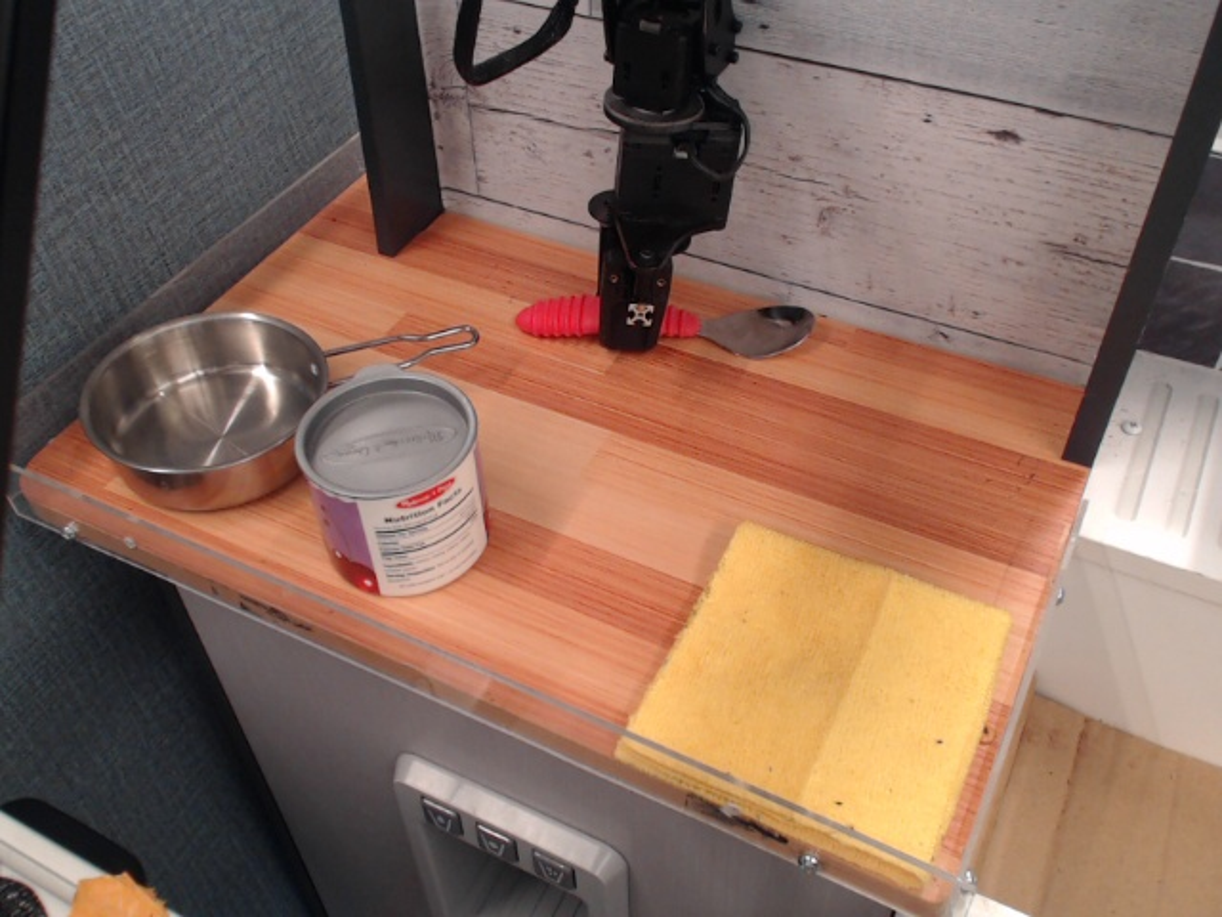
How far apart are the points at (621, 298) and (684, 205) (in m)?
0.047
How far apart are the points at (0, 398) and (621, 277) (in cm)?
33.1
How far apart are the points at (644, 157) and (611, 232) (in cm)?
6.2
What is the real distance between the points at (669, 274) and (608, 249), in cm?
5.4
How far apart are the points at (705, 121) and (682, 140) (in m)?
0.011
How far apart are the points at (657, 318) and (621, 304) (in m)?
0.018
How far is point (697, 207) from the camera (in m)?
0.478
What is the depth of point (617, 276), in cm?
48.3
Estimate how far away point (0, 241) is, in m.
0.166
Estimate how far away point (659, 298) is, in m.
0.491
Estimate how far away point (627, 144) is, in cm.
45.9
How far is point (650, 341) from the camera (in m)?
0.517
